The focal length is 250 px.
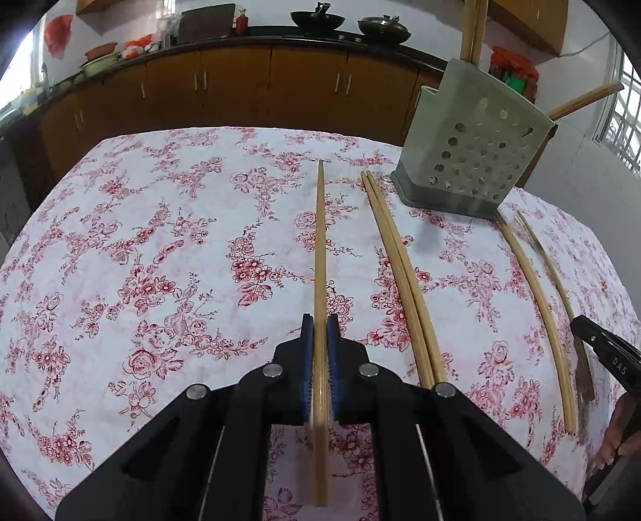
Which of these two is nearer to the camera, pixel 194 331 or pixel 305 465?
pixel 305 465

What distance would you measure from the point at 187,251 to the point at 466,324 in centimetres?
19.7

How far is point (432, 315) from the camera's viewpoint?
14.6 centimetres

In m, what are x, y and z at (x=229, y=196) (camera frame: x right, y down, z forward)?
(-0.074, -0.053, 0.191)

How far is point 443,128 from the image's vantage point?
155 millimetres

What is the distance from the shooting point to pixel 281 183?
0.210 m

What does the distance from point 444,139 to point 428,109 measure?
0.031 meters

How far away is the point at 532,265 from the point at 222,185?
331 mm

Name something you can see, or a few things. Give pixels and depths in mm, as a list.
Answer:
- flowery counter (160,241): 151 mm

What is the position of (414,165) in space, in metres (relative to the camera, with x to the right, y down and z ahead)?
(0.086, -0.085, 0.200)

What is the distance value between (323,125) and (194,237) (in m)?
1.293

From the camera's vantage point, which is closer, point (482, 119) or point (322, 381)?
point (322, 381)

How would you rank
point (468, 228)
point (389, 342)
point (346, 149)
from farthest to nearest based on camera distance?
point (346, 149) > point (468, 228) > point (389, 342)

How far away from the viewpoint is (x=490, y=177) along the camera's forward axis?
192 millimetres

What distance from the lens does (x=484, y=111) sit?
0.136 metres

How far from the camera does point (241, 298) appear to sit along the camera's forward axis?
135 millimetres

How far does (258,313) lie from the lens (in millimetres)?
131

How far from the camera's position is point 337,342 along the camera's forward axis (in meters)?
0.093
